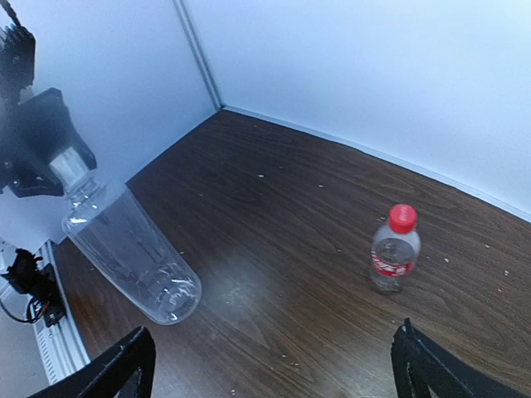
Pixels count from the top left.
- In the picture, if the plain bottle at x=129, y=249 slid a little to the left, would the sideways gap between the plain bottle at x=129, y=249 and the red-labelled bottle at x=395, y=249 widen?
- Yes
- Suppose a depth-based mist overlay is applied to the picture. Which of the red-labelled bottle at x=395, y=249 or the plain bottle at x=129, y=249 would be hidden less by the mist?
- The plain bottle
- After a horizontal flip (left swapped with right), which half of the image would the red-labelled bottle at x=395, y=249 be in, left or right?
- Left
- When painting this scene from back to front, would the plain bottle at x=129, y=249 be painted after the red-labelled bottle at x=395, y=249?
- Yes
